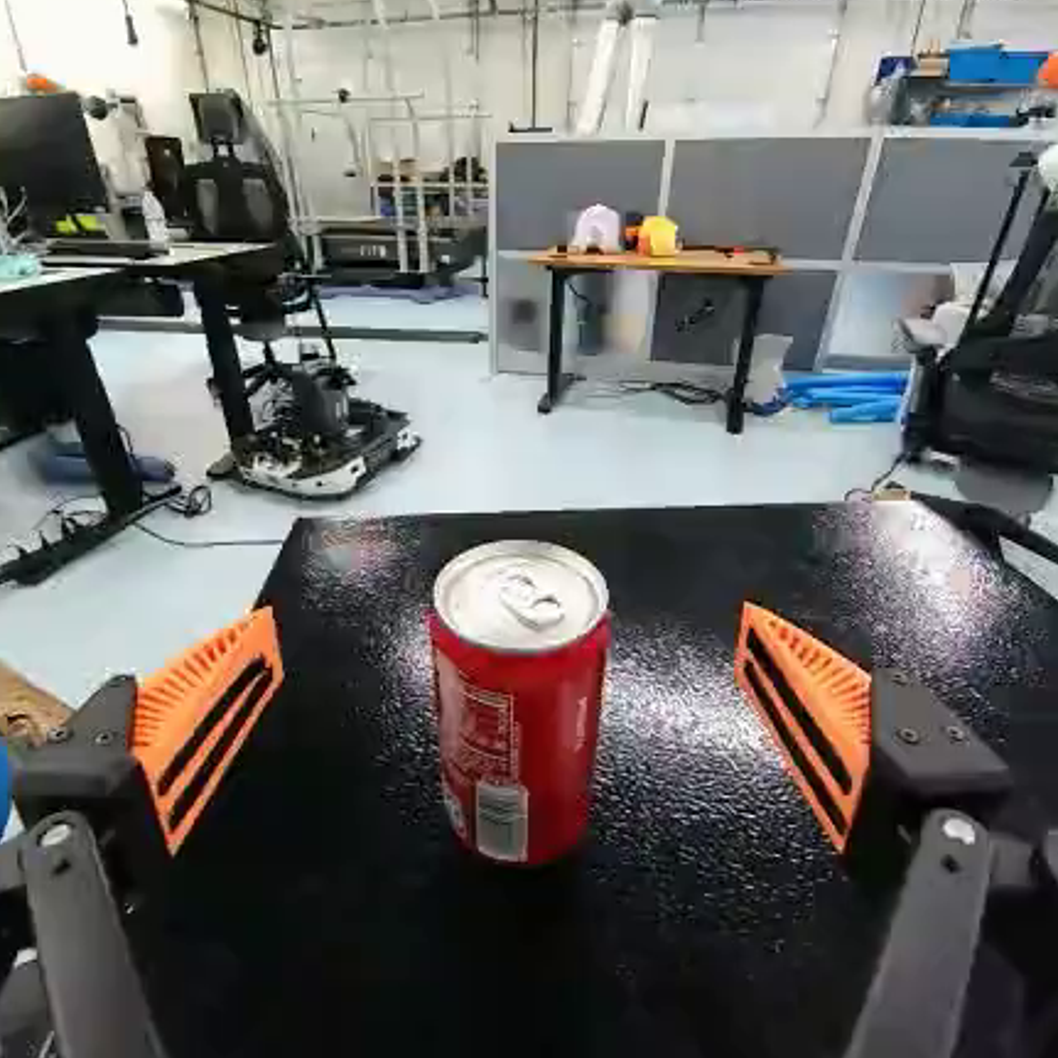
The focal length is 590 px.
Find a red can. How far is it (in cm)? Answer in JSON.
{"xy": [504, 745], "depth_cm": 18.1}
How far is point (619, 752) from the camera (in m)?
0.25
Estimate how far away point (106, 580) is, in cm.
168.4
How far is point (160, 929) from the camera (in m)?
0.19
